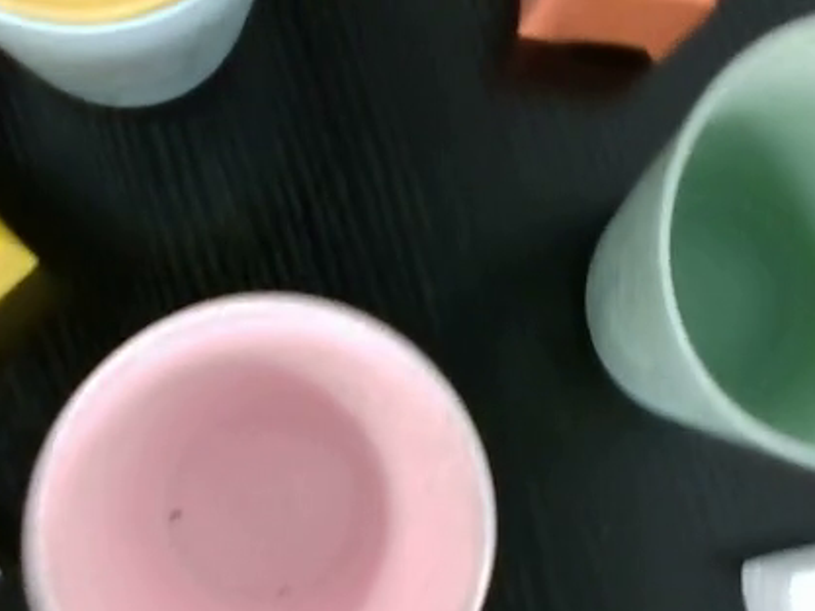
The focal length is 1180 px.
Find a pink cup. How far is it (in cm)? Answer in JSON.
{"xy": [260, 529], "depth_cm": 27.6}
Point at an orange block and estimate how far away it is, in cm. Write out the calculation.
Pixel: (663, 24)
Opposite edges: (520, 27), (698, 27)
Size in the image = 698 - 520 = 178 px
Real size ≈ 4.1 cm
Depth = focal length × real size / size in the image = 1180 × 4.1 / 178 = 27.2 cm
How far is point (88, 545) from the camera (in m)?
0.223
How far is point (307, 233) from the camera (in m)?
0.283
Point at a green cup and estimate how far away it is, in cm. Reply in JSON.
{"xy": [808, 276], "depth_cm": 28.4}
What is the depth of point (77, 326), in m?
0.277
